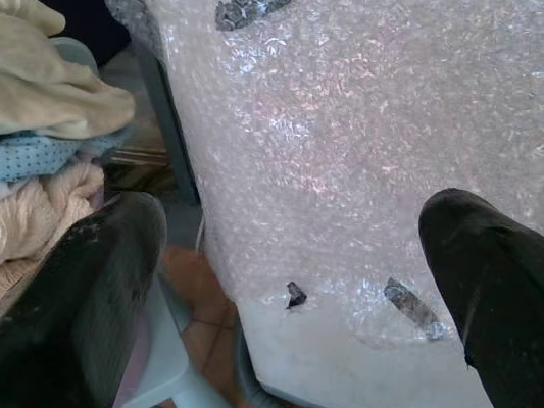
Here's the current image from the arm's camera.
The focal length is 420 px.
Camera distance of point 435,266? 9.5 cm
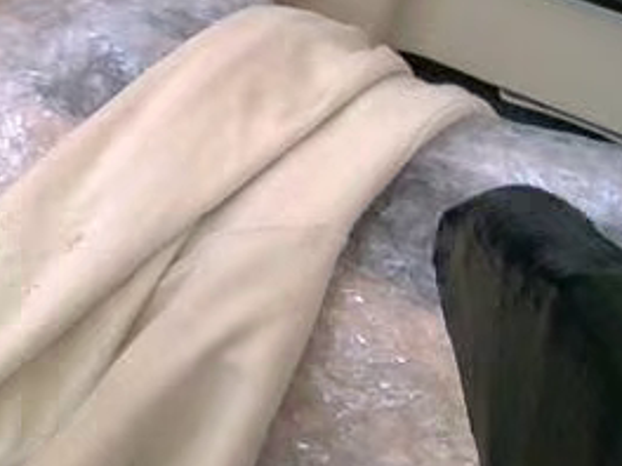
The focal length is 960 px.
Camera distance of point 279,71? 25.4 cm
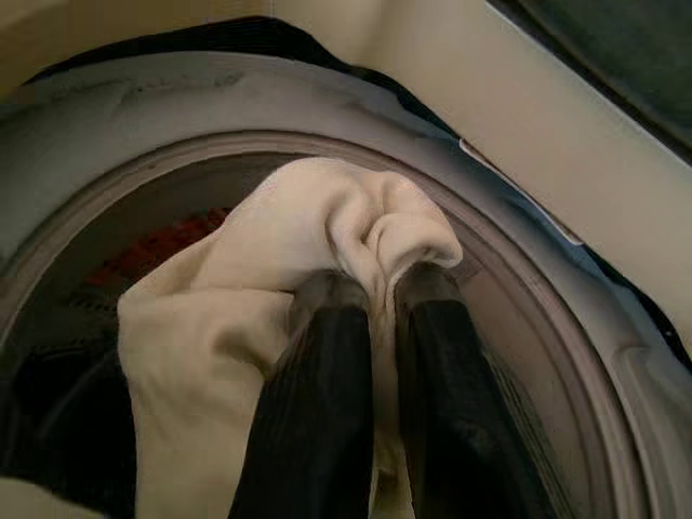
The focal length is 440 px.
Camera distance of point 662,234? 23.9 cm
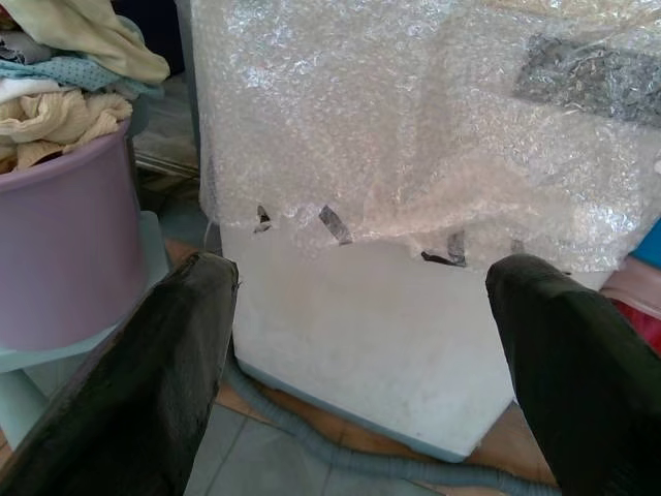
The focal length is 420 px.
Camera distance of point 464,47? 32.8 cm
